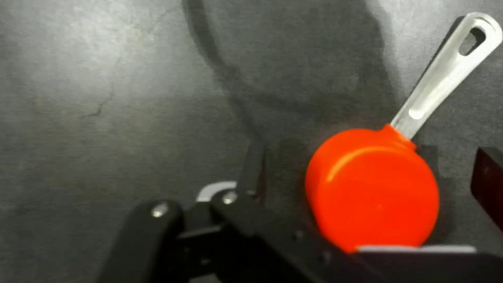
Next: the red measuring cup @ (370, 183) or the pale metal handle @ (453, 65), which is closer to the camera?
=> The red measuring cup
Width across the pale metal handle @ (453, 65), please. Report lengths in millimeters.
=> About 17 mm
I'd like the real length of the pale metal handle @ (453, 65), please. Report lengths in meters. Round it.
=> About 0.07 m
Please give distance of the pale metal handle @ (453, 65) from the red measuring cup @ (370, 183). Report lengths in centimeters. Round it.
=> About 8 cm
